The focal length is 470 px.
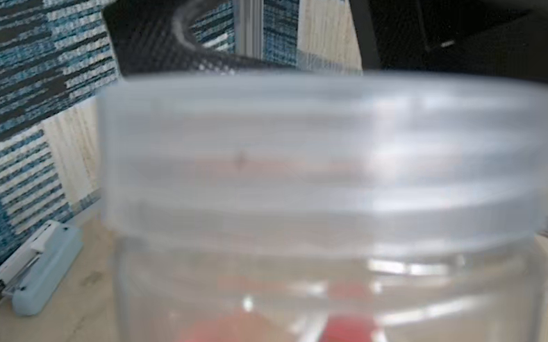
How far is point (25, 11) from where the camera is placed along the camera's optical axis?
50.9cm

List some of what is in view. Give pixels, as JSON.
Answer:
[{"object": "jar", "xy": [327, 278]}]

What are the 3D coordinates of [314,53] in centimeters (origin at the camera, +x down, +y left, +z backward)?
(-16.2, -6.6, -73.1)

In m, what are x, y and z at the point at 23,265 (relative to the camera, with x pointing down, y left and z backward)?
(0.092, 0.247, -0.494)

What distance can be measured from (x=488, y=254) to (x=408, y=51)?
64 mm

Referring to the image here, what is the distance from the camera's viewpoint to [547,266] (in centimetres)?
52.2

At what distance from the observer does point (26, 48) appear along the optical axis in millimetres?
521

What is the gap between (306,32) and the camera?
725mm

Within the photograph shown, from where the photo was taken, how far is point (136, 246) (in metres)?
0.071

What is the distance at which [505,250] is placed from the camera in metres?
0.063

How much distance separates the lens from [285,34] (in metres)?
0.749

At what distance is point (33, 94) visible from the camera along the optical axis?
53.9 centimetres
